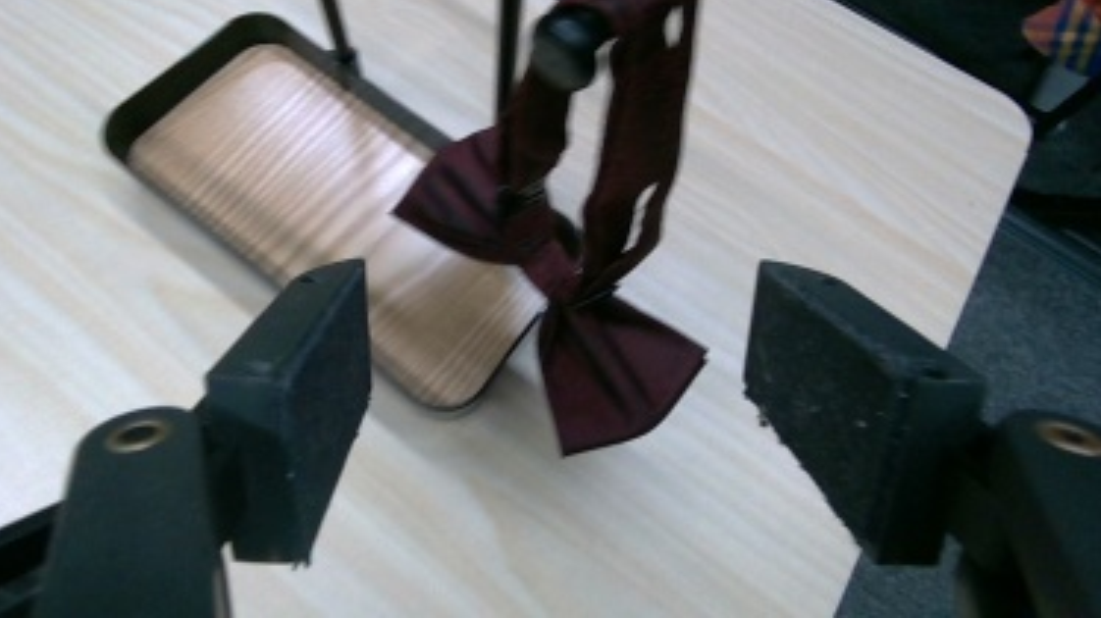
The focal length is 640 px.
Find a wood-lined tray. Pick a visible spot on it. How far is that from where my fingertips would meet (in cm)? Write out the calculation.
Where the fingertips would meet: at (555, 301), depth ≈ 11.2 cm
Wood-lined tray: at (266, 139), depth ≈ 29.7 cm
Forward = object depth - fingertip depth = 29.7 - 11.2 = 18.5 cm
Right of the fingertips ≈ -12.0 cm
Down from the fingertips ≈ -6.4 cm
Straight-line distance = sqrt(forward^2 + right^2 + down^2) = sqrt(18.5^2 + (-12.0)^2 + (-6.4)^2) = 23.0 cm
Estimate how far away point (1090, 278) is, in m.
1.02
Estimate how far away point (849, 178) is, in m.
0.33
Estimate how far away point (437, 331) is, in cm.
26.9
